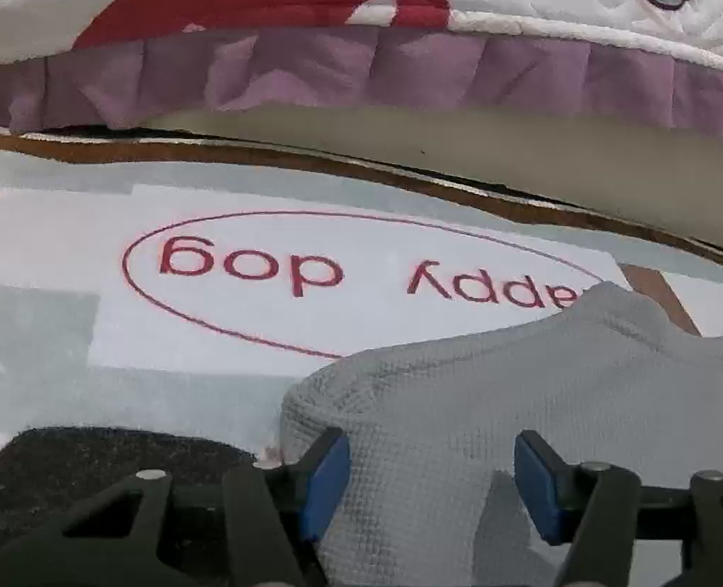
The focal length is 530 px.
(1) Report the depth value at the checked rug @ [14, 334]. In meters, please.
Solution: Maybe 0.170 m.
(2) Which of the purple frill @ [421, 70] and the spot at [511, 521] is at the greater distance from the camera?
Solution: Farther: the purple frill @ [421, 70]
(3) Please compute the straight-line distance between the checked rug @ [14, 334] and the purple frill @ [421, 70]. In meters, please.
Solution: I'd say 0.232 m.
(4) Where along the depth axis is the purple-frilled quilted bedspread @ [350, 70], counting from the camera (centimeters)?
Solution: Estimated at 26.8 cm.
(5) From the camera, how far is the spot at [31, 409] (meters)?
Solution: It's 0.152 m away.
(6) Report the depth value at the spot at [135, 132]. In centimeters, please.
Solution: 27.8 cm from the camera.
